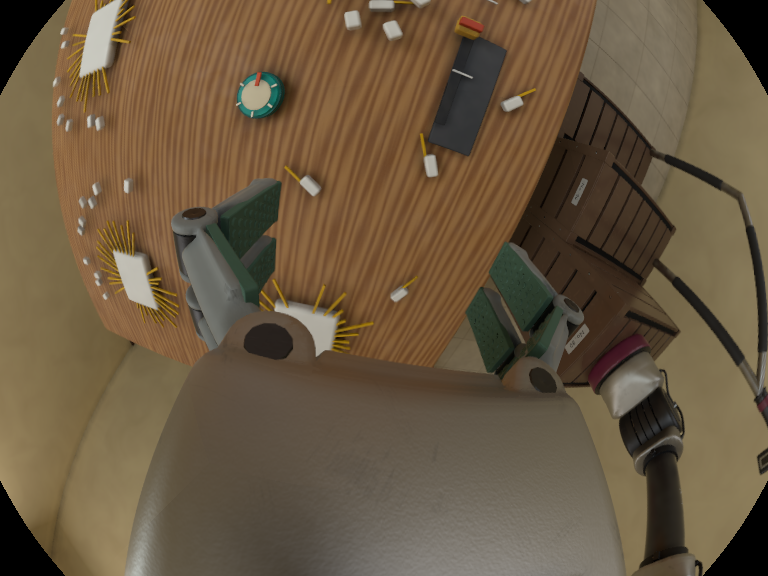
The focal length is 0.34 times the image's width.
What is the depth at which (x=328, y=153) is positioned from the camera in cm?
32.4

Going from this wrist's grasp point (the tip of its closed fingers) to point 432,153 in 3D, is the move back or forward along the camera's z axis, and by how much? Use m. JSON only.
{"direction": "forward", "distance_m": 0.197}

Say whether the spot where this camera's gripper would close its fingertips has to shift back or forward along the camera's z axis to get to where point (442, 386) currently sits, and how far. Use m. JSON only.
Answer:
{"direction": "back", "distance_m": 0.086}

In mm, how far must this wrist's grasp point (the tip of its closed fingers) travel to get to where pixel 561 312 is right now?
84

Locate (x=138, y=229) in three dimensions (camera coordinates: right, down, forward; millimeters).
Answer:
(-525, -125, 366)

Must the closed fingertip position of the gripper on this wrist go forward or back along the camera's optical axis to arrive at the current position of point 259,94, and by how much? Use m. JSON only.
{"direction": "forward", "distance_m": 0.113}

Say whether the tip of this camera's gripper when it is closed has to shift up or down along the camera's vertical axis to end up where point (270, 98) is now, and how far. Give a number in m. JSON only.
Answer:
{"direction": "up", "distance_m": 0.228}

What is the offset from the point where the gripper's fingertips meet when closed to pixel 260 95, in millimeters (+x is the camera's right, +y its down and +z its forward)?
(-160, -231, 114)

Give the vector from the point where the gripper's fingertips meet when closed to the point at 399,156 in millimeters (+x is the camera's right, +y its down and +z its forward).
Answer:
(20, -166, 201)

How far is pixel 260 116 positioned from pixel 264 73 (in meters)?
0.063

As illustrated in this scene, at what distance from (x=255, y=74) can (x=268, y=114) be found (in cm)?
6.5

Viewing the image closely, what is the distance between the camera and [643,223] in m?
0.453

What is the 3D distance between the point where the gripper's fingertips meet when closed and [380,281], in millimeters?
328

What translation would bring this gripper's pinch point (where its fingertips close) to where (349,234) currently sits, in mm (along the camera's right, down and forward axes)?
(-56, -67, 273)

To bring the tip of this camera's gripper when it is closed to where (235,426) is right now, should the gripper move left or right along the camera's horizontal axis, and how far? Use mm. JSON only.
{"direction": "left", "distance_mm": 19}

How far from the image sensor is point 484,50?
0.727ft

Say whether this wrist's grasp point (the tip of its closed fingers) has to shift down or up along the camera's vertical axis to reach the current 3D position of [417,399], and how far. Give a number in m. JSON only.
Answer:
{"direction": "down", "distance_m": 0.034}

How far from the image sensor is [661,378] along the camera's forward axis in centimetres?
28.4

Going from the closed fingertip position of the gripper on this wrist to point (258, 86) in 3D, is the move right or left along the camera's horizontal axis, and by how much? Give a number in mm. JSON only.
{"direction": "left", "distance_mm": 163}

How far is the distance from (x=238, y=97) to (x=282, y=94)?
64 mm
